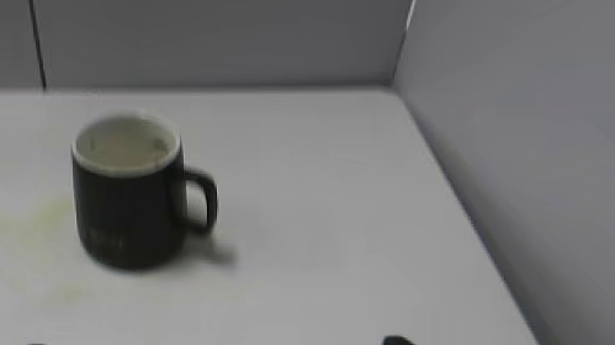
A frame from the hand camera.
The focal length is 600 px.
the black mug seen at x=131, y=178 width across (m) = 0.101
the black mug seen at x=131, y=178 depth (m) = 0.415
the handle seen at x=197, y=178 distance from viewpoint (m) = 0.441
the black mug seen at x=131, y=178 to the handle seen at x=197, y=178 straight line (m) = 0.052
